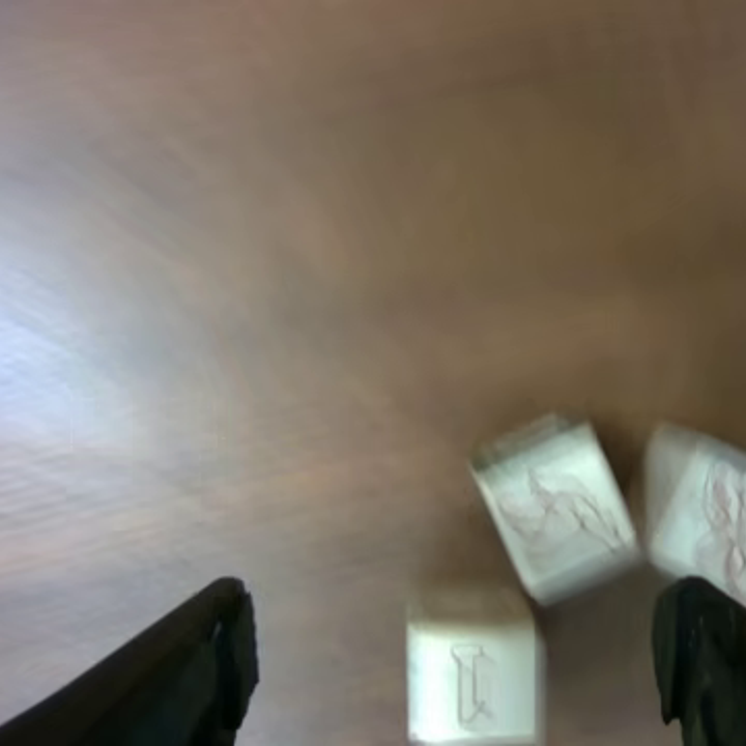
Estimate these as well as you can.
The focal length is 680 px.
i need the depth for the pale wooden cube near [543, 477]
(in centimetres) About 16.2 centimetres from the camera.
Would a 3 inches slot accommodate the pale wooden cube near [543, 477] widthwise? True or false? True.
